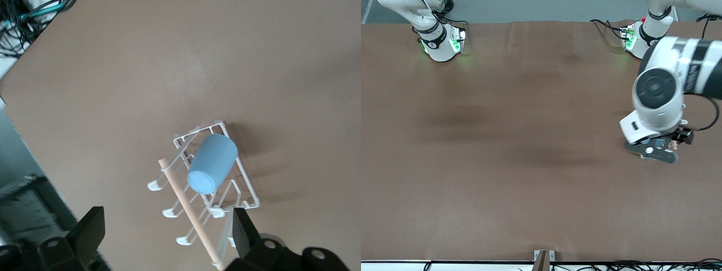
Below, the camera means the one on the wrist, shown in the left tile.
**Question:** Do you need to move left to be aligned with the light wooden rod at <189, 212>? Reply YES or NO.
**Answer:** NO

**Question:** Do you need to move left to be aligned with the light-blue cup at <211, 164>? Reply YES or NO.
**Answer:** NO

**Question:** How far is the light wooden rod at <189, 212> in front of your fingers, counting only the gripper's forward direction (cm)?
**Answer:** 21.9 cm

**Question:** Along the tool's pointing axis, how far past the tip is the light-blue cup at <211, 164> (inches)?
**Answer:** 8.4 in

